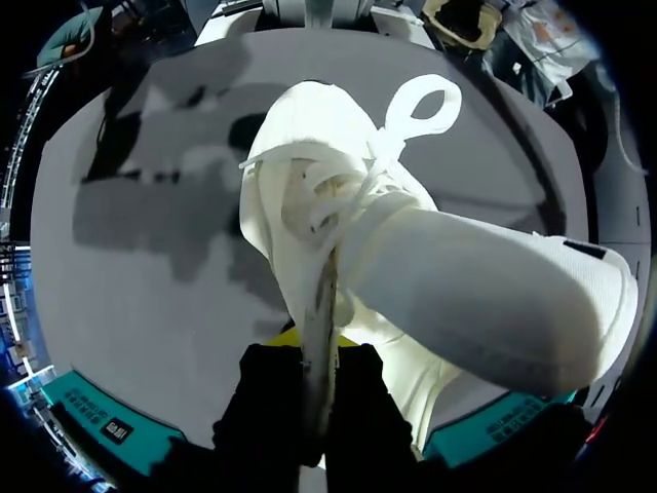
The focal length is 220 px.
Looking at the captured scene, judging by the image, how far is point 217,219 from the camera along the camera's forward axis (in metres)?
0.196

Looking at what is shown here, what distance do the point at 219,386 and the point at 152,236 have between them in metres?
0.190

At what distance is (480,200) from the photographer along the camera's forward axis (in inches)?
8.40

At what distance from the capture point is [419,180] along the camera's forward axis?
0.208m

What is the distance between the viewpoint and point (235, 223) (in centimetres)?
19.7

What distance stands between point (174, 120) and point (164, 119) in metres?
0.019

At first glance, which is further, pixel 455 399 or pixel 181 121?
pixel 455 399

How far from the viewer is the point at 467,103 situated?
21.3cm

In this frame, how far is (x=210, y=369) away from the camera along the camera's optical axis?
0.196 metres

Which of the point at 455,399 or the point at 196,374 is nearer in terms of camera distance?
the point at 196,374

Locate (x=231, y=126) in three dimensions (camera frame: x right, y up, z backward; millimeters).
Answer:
(-97, 129, -196)

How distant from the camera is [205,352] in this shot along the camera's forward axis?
195 mm

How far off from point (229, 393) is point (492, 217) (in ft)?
1.284

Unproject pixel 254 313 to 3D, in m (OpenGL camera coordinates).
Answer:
(-0.066, -0.067, -0.199)

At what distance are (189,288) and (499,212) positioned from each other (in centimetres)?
38.7

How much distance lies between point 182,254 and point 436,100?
1.181ft

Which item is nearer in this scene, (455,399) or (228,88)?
(228,88)

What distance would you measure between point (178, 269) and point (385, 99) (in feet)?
0.990

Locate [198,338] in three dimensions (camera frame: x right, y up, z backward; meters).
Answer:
(-0.134, -0.101, -0.195)

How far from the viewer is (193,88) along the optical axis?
19.1 cm

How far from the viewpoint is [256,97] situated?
7.75 inches
